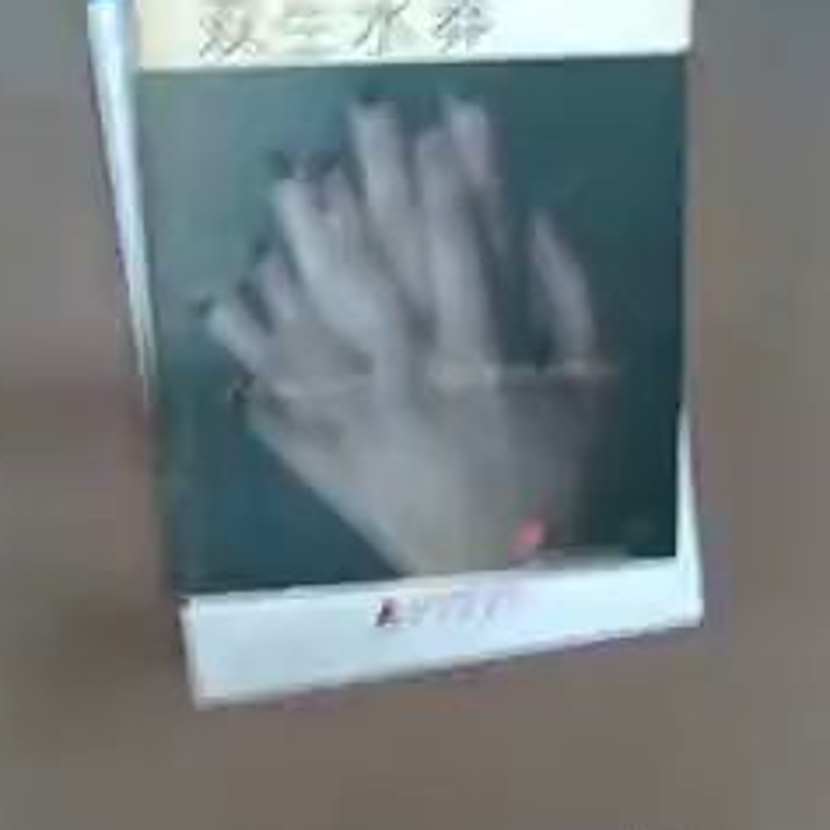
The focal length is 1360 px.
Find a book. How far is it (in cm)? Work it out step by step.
Location: (397, 99)
Endpoints: (127, 295), (680, 284)
Span in pixels = sqrt((680 - 127)^2 + (295 - 284)^2) = 553 px
Physical span ≈ 17.1 cm
Distance = focal length * physical span / span in pixels = 1360 * 17.1 / 553 = 42.1 cm
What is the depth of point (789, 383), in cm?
49.2
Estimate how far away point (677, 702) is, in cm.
51.3
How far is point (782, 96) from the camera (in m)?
0.471
